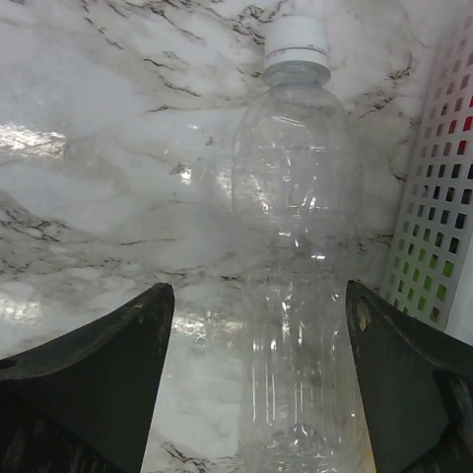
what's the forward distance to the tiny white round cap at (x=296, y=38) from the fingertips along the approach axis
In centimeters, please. Around 9.7 cm to go.
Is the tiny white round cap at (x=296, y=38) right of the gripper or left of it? I'm going with right.
